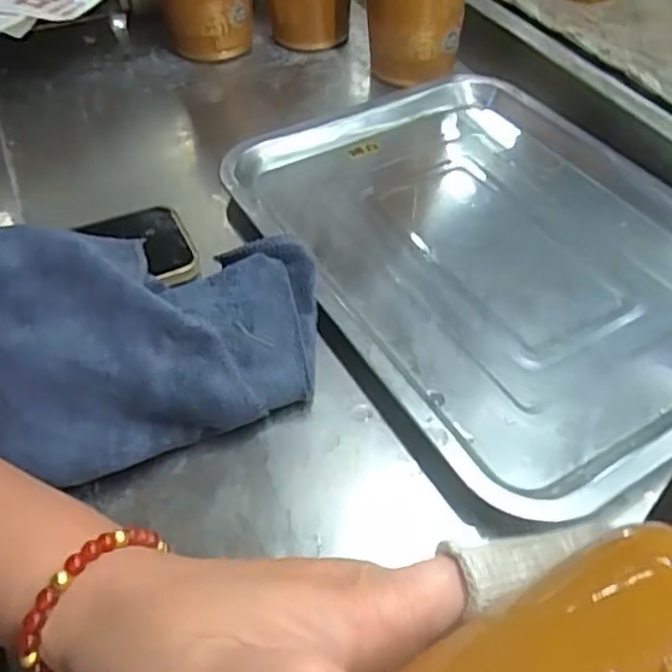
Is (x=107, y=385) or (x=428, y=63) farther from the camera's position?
(x=428, y=63)

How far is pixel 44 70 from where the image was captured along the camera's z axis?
66.8 centimetres

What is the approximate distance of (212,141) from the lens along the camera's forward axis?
567 millimetres

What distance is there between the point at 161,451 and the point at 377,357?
12.1 centimetres

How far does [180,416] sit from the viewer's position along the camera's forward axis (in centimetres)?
34.8

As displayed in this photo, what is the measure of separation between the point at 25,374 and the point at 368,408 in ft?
0.56

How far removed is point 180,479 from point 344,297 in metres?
0.14

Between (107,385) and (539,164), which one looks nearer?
(107,385)

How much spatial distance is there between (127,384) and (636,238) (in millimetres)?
339

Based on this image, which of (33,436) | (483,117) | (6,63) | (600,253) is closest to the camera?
(33,436)

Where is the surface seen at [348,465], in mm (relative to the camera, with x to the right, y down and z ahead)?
(6, 65, 353)

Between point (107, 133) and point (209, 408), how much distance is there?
0.35 m

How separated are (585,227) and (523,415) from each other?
173 millimetres

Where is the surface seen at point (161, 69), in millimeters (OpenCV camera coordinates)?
(-165, -252, 642)

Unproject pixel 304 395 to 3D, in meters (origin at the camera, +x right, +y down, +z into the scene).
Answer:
(-0.016, 0.031, 0.362)

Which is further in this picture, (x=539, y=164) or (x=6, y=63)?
(x=6, y=63)

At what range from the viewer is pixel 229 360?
1.182ft

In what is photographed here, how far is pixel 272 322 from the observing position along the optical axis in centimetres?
37.7

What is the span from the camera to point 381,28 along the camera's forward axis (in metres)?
0.60

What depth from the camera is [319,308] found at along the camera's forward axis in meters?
0.40

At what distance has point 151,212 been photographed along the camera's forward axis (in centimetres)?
47.7

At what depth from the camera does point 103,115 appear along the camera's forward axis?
0.60 meters

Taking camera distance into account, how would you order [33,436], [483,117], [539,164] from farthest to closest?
[483,117]
[539,164]
[33,436]
